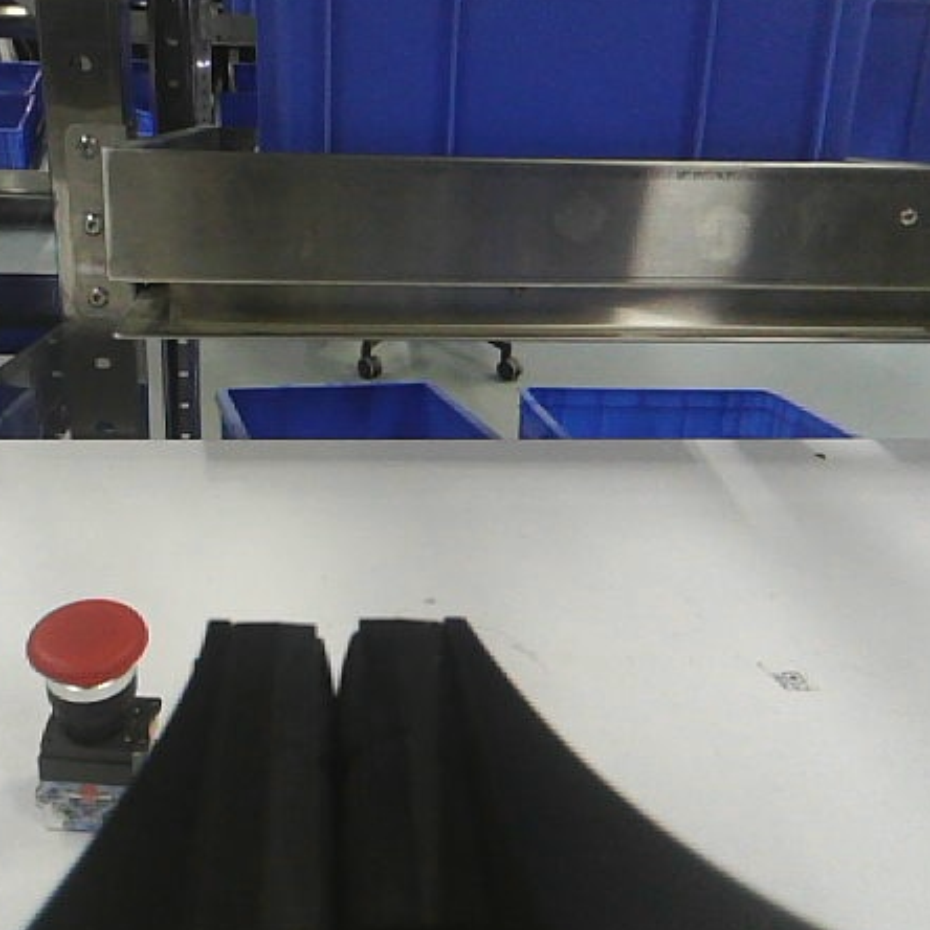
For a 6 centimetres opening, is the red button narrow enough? yep
